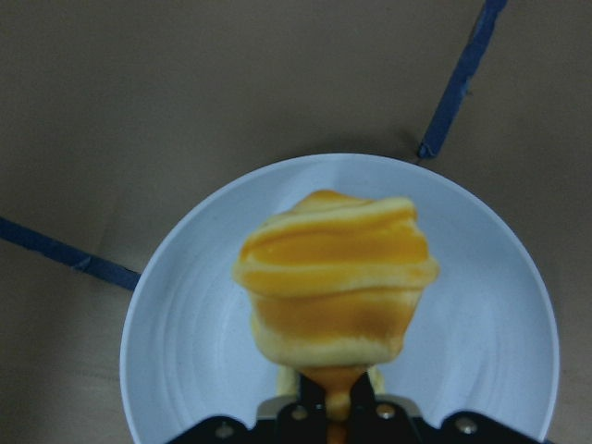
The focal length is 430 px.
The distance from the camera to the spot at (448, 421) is 4.2 inches.
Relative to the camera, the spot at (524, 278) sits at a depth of 8.1 inches.
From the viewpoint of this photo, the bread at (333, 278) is 4.9 inches away.
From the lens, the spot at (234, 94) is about 8.4 inches away.
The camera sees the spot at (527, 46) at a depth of 8.3 inches.
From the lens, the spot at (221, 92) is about 8.4 inches away.
